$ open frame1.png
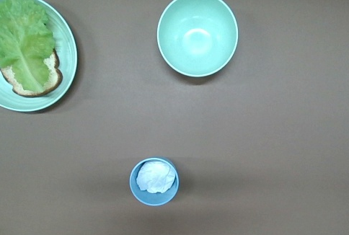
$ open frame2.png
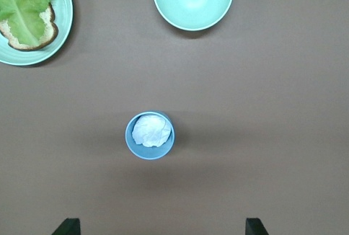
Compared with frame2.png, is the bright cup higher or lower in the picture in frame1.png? lower
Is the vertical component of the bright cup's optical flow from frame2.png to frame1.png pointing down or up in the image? down
